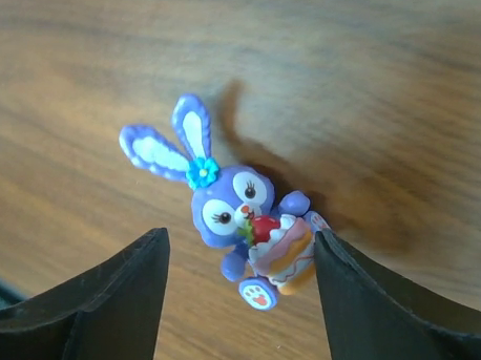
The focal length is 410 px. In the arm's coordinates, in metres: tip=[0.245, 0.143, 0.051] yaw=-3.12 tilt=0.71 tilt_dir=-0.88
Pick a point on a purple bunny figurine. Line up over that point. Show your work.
Purple bunny figurine: pixel (233, 193)
Going straight down, the gripper lands at: (255, 220)
Gap right in the image: about -0.011 m
Gap up in the image: about 0.008 m
Image right, in the arm's axes = (cos(yaw), sin(yaw)) = (cos(-3.12), sin(-3.12)) = (-1.000, -0.022)
Image up, in the arm's axes = (-sin(yaw), cos(yaw)) = (0.022, -1.000)
Move = gap right * image right + gap up * image up = -0.011 * (-1.000, -0.022) + 0.008 * (0.022, -1.000) = (0.011, -0.008) m
Target = tip + move = (0.245, 0.143) + (0.011, -0.008) = (0.256, 0.135) m
Length of the move = sqrt(0.011^2 + (-0.008)^2) = 0.014 m
Lined up before moving (within 0.02 m)? 0.014 < 0.02, so yes
